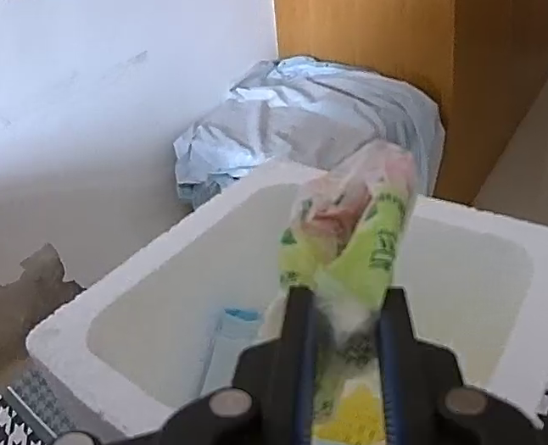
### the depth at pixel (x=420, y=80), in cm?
135.0 cm

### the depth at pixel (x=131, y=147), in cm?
124.9 cm

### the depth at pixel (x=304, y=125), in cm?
126.1 cm

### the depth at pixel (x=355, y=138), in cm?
117.2 cm

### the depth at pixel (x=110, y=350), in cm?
20.5 cm

